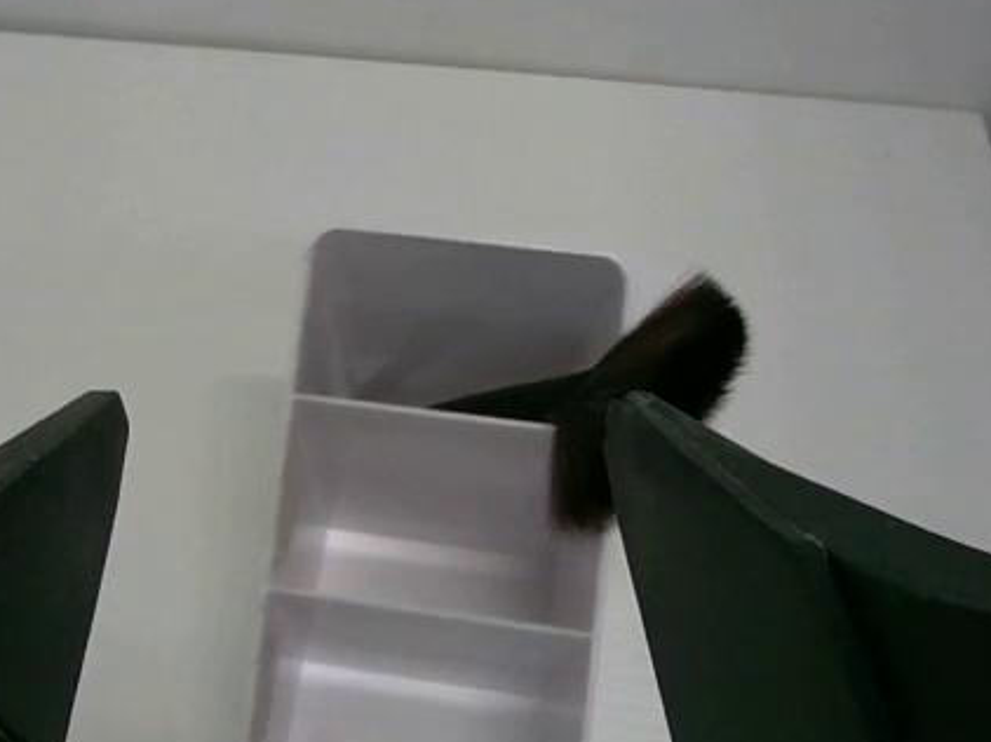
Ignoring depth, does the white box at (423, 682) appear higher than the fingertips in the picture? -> Nope.
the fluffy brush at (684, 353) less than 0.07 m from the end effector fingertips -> Nope.
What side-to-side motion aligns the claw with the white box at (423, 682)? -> I'd say 1.8 cm to the right.
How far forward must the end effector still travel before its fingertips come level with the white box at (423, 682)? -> 2.5 cm more.
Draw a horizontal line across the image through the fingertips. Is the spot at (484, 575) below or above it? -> The spot at (484, 575) appears below the fingertips in the image.
